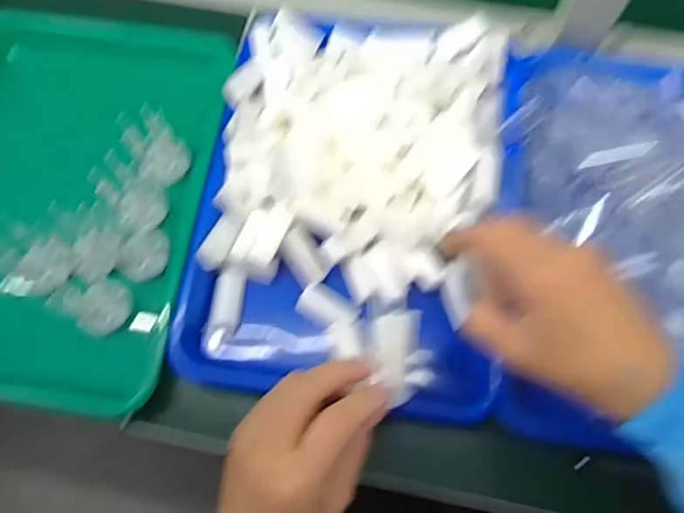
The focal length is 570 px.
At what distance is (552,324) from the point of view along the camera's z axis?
0.31 metres

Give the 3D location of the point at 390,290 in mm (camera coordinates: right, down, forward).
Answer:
(38, 26, 443)

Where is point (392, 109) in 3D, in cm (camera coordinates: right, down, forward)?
(4.2, -12.3, 47.3)

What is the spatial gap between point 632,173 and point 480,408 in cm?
21.7

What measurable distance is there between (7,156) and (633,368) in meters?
0.56

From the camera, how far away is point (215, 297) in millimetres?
451

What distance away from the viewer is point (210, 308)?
1.484 feet

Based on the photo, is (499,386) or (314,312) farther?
(314,312)

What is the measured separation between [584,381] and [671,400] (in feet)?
0.13

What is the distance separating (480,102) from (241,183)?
0.705ft

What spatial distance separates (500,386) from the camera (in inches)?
15.88

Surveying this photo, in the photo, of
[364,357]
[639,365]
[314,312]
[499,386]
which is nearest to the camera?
[639,365]

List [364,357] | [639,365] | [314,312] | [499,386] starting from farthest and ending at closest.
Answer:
[314,312] > [499,386] > [364,357] > [639,365]

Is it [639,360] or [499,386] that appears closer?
[639,360]

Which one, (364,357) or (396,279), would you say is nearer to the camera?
(364,357)

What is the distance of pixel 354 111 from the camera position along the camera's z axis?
1.525 ft

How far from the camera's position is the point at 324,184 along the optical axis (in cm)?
43.5

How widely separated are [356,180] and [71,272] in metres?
0.24

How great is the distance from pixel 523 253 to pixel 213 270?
241 mm

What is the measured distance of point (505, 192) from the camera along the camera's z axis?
1.439ft

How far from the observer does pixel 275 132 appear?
0.47m

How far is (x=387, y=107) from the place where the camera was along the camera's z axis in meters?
0.47

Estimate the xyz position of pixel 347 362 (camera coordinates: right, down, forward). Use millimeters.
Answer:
(3, 64, 340)
